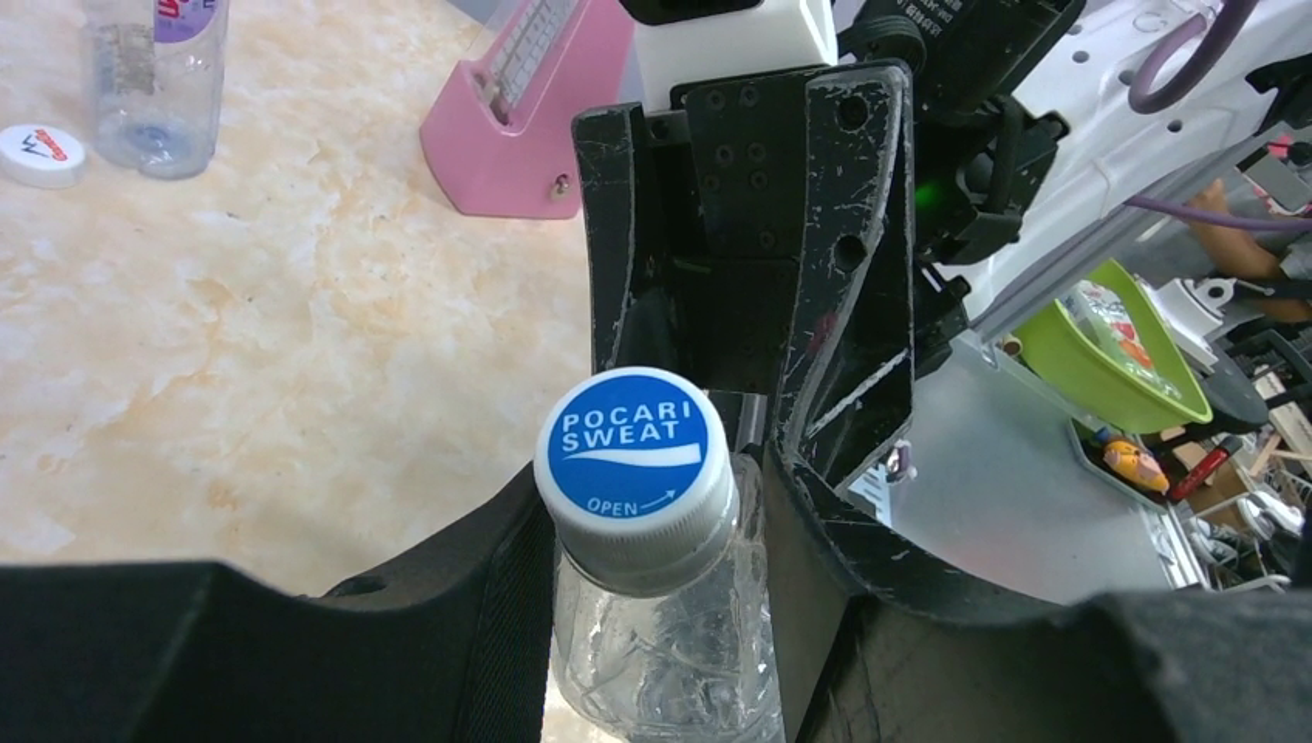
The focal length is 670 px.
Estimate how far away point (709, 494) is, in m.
0.097
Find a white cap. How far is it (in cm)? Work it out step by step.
Position in the image: (630, 463)
Edges: (596, 375), (683, 583)
Size in pixels = sqrt((683 - 596)^2 + (583 - 375)^2) = 225 px
Real size ≈ 3.6 cm
Depth = focal length * real size / size in pixels = 670 * 3.6 / 225 = 10.7 cm
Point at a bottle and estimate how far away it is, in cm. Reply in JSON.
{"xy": [152, 37], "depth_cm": 30.0}
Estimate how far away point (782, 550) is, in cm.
11.9
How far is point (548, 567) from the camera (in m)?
0.110
